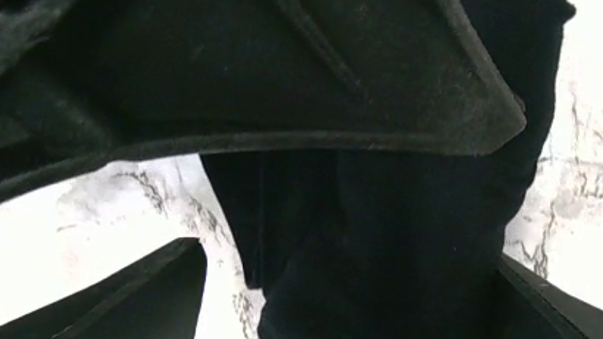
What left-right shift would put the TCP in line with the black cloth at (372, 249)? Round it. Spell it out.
right one centimetre

